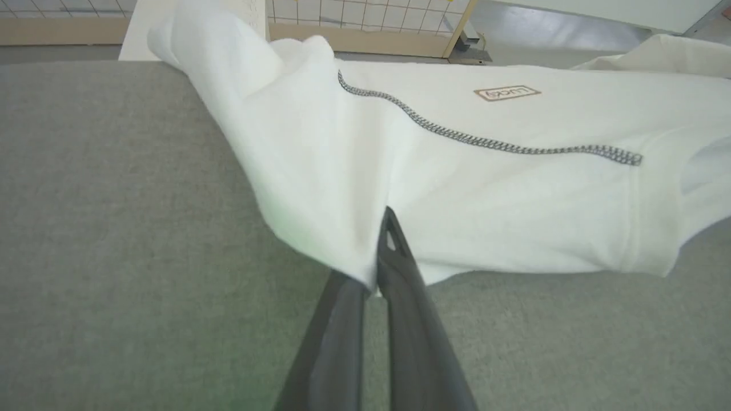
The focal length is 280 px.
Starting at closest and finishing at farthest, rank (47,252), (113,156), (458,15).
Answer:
1. (47,252)
2. (113,156)
3. (458,15)

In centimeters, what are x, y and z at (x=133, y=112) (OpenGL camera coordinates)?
(-13.8, 4.9, -16.6)

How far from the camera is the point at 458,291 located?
5.41 inches

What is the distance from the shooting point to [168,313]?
11.6cm

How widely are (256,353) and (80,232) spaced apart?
101mm

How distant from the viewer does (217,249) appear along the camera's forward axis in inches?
5.17

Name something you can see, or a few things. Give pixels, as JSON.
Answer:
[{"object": "small tan-bordered label", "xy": [507, 92]}, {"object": "garment", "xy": [485, 189]}]

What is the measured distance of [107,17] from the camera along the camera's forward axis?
1.851 feet

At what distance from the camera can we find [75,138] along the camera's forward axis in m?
0.152

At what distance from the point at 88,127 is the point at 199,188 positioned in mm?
83

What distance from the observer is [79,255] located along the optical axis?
121mm

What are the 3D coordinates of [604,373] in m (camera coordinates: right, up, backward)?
(0.118, -0.087, -0.129)

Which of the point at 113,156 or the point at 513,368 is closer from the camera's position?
the point at 513,368

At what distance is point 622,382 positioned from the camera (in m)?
0.128

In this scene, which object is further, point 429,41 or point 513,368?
point 429,41

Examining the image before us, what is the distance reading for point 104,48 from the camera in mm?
625

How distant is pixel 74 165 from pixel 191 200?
6.8 cm

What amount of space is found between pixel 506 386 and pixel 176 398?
13.5 centimetres
